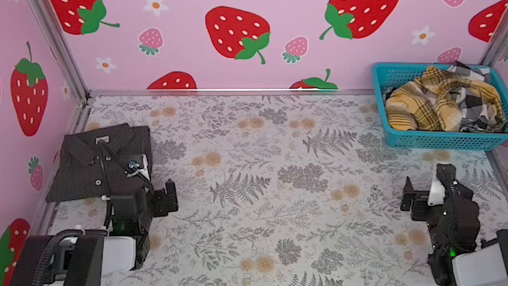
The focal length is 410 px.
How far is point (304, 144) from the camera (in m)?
1.118
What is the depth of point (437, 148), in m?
1.091
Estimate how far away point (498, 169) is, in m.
1.120
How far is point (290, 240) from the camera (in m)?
0.939
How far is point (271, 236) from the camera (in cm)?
94.7
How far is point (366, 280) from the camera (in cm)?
88.0
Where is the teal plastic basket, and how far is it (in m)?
(400, 139), 1.055 m
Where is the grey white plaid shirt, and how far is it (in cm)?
(476, 115), 101.5 cm
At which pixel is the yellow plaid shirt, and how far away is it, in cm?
(425, 103), 105.6 cm
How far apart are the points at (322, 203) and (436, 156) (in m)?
0.351
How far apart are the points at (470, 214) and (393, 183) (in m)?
0.317
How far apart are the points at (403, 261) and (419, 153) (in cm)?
31.8
